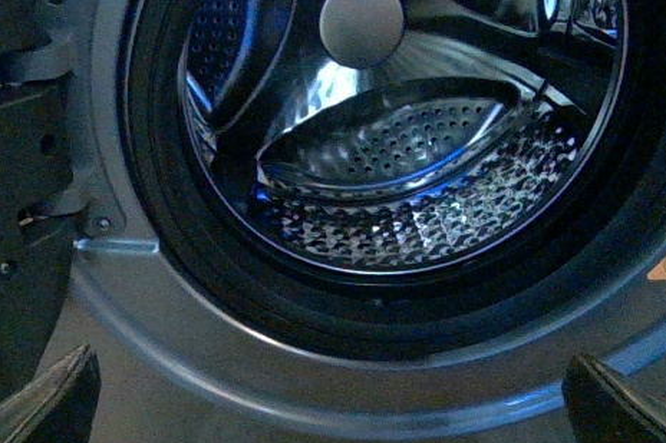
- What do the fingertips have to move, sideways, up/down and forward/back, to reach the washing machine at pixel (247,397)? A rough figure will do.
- It's 3 centimeters left, 26 centimeters down and 27 centimeters forward.
